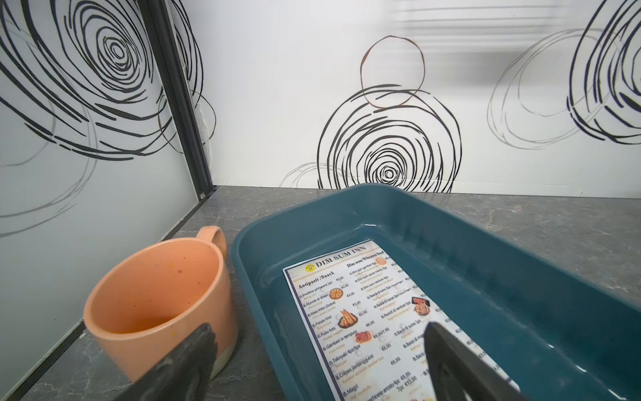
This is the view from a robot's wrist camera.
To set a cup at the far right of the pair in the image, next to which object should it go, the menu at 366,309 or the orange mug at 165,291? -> the menu
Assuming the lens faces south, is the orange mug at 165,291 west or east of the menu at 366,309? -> east
